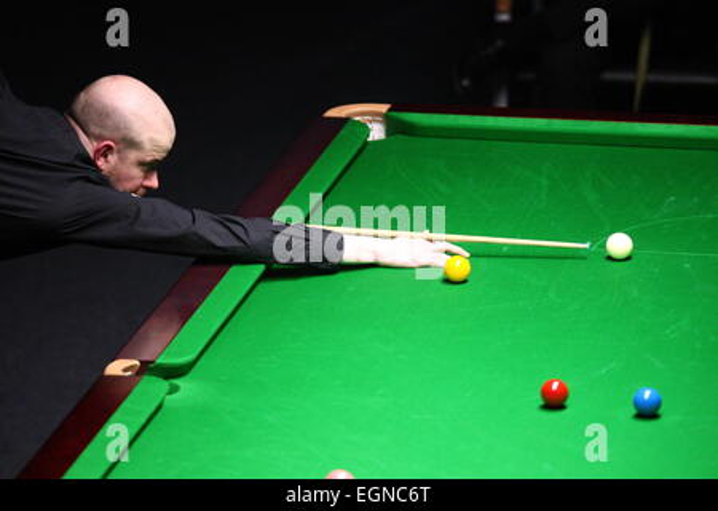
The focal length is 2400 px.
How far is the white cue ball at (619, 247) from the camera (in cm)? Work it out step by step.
Edge pixels: (605, 246), (633, 246)
Actual size ~ 6.7 cm
Size in the image = 633 - 605 = 28 px
Distance from the camera = focal length * actual size / size in the image = 2400 * 6.7 / 28 = 574.3 cm
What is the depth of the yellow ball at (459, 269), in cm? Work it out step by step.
Edge pixels: (443, 269), (471, 269)
Actual size ~ 6.4 cm
Size in the image = 471 - 443 = 28 px
Distance from the camera = focal length * actual size / size in the image = 2400 * 6.4 / 28 = 548.6 cm
